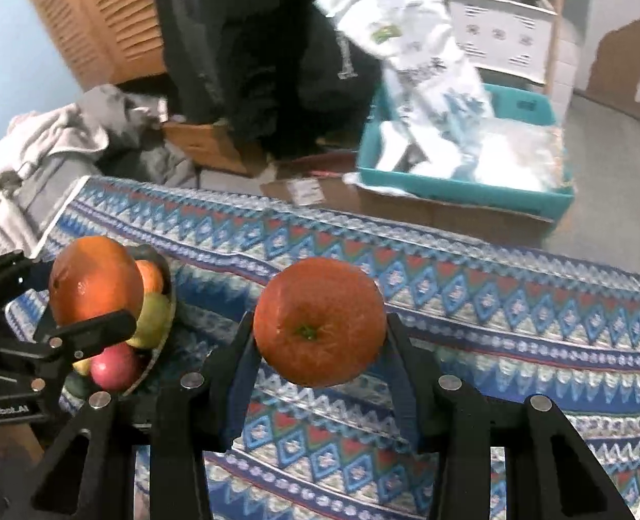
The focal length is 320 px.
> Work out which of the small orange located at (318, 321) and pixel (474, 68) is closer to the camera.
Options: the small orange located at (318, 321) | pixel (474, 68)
the small orange located at (318, 321)
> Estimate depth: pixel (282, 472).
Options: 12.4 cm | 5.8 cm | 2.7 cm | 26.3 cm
26.3 cm
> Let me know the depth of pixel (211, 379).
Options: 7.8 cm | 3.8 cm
7.8 cm
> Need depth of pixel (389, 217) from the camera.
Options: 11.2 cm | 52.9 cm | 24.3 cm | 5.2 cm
52.9 cm
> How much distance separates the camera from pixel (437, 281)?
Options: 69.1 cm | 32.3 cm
32.3 cm
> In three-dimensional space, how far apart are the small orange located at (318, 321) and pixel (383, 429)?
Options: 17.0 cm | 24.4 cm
24.4 cm
